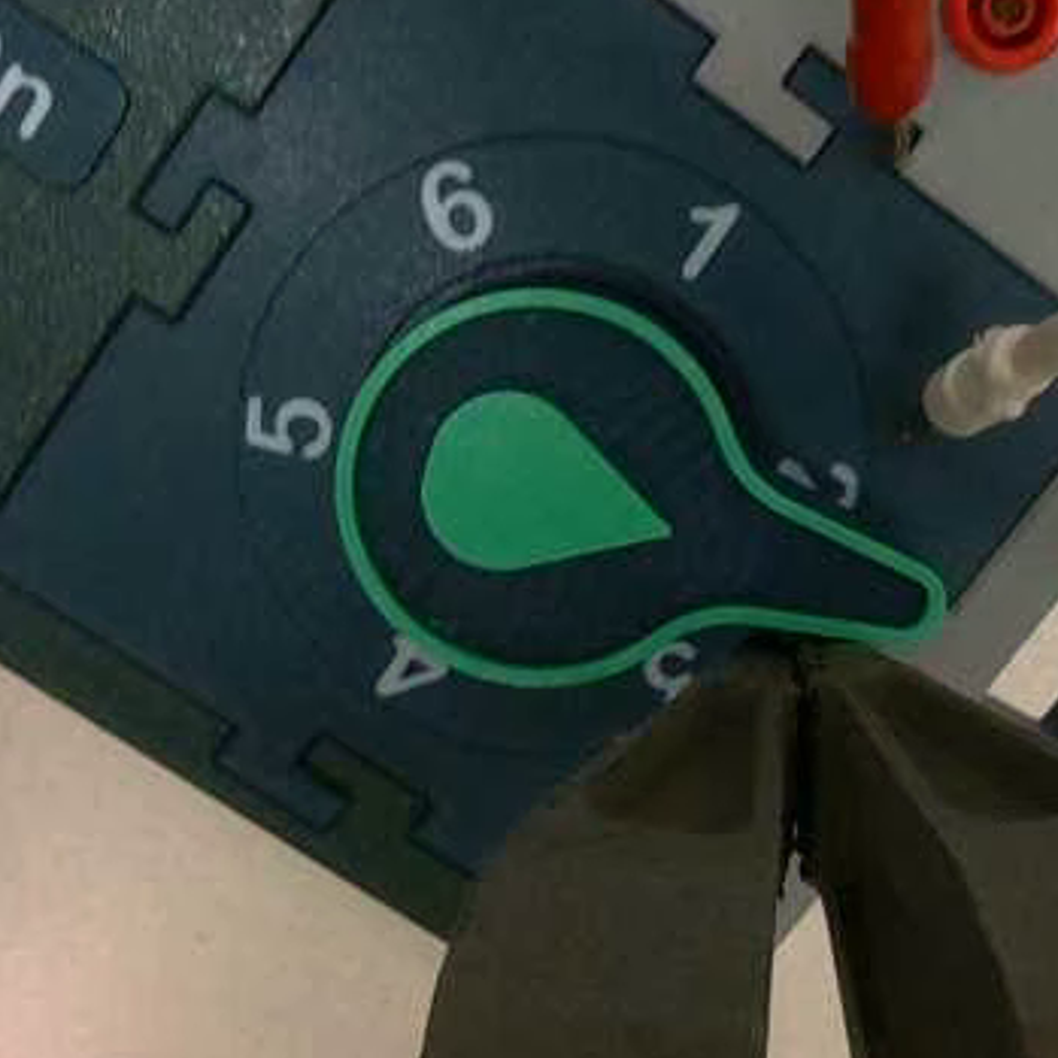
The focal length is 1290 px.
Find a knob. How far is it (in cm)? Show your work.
Location: (544, 495)
Opposite edges: (604, 295), (653, 653)
Size in the image = √((653 − 604)² + (653 − 295)²) = 361 px
Real size ≈ 3.7 cm
Distance from the camera = focal length × real size / size in the image = 1290 × 3.7 / 361 = 13.2 cm
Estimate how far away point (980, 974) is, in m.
0.074
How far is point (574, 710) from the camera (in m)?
0.155
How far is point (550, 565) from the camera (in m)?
0.132
